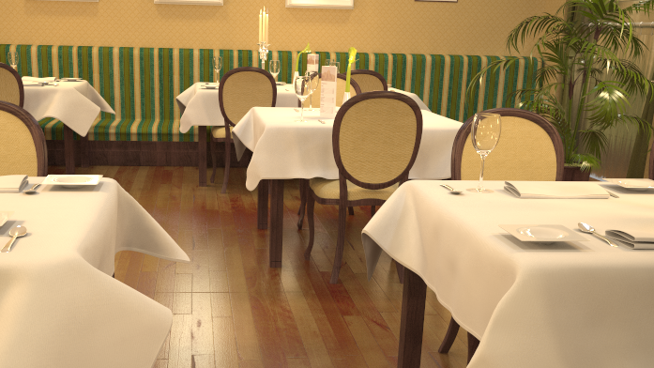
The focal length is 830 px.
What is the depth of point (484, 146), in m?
2.46
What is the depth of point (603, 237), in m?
1.97
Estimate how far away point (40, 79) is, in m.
7.06
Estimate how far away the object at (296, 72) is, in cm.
703.4
